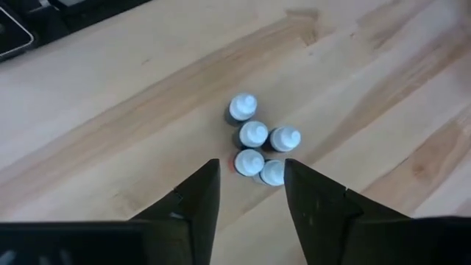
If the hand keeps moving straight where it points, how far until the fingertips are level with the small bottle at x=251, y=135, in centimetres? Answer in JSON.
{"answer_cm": 5.0}

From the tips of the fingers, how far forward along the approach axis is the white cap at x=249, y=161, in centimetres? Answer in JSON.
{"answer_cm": 4.1}

